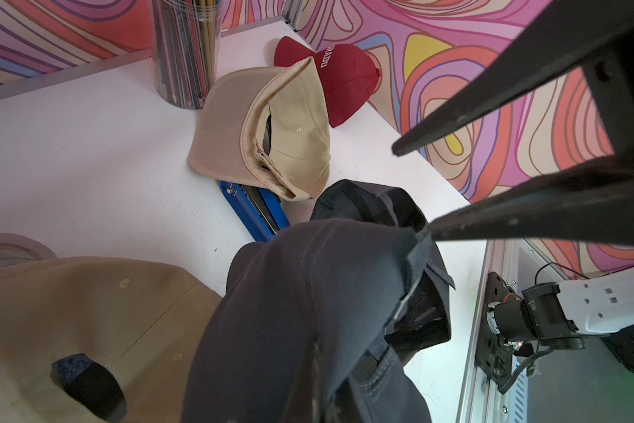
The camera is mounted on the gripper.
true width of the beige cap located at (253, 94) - 7.9 inches.
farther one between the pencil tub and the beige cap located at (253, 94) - The beige cap.
